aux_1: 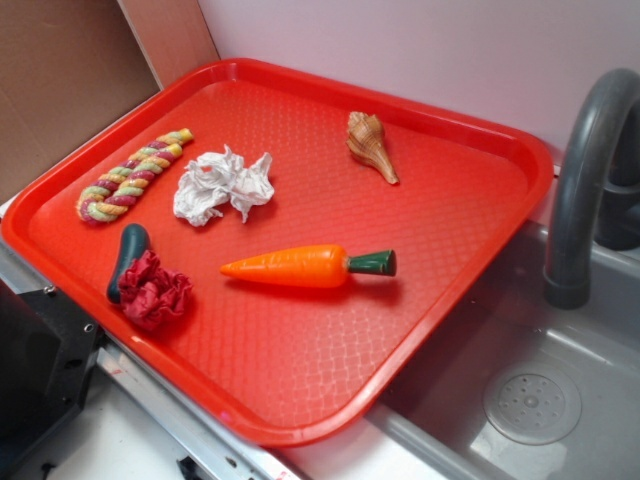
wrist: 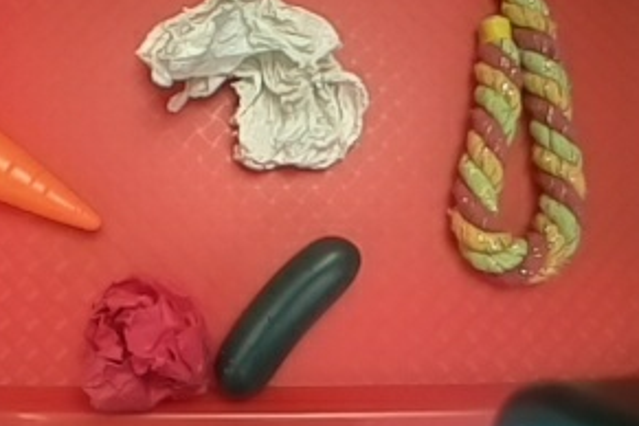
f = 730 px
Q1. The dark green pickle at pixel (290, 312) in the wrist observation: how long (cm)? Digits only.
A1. 7.3

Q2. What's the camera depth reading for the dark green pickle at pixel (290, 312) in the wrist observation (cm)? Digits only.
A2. 26.6

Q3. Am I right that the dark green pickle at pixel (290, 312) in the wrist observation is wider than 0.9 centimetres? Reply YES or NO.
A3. YES

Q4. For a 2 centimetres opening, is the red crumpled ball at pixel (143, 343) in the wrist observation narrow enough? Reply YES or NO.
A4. NO

